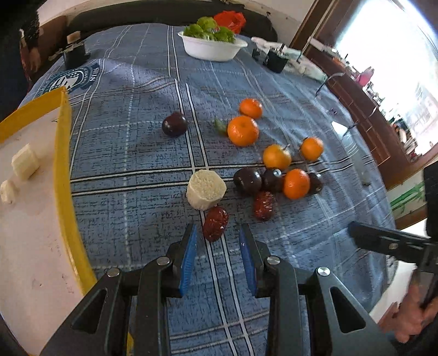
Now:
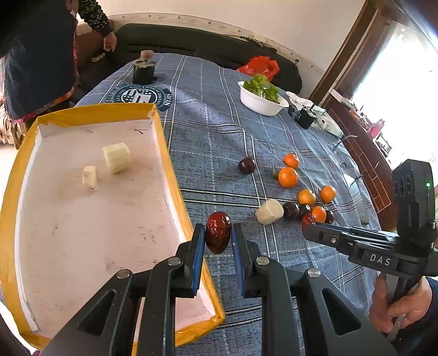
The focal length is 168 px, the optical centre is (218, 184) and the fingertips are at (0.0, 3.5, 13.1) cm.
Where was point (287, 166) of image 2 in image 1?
[242, 115]
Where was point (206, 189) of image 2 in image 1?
[114, 171]
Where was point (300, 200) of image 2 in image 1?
[266, 161]
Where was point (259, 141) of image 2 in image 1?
[199, 90]
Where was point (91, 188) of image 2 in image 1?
[8, 203]
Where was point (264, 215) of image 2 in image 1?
[191, 197]
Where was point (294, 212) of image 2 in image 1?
[252, 185]
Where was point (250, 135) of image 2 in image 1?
[185, 85]
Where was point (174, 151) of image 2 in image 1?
[85, 131]
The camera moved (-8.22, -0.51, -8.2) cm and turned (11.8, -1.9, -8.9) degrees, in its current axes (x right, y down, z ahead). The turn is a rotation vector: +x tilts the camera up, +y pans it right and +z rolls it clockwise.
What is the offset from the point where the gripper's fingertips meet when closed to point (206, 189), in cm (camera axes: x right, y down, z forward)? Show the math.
Same point in image 1: (114, 171)
Lens distortion: too large to triangulate
Depth by eye ≈ 23.4 cm
Right of the camera = (x − centre x) × depth ÷ focal length = (206 − 218) × 23.4 ÷ 168 = -1.7 cm
Down from the camera = (y − centre y) × depth ÷ focal length = (189 − 184) × 23.4 ÷ 168 = 0.7 cm
From the fingertips = (right, down, depth) − fingertips = (-1.7, 0.7, 23.4) − (0.0, 3.5, 13.1) = (-1.7, -2.8, 10.3) cm
Is that point where the fingertips would close? no
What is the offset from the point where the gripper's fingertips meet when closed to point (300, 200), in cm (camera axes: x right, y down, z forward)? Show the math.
Same point in image 1: (266, 161)
Lens distortion: too large to triangulate
Depth by eye ≈ 26.8 cm
Right of the camera ≈ 14.3 cm
Down from the camera ≈ 2.8 cm
From the fingertips = (right, down, depth) − fingertips = (14.3, 2.8, 26.8) − (0.0, 3.5, 13.1) = (14.3, -0.7, 13.7) cm
Is that point where the fingertips would close? no
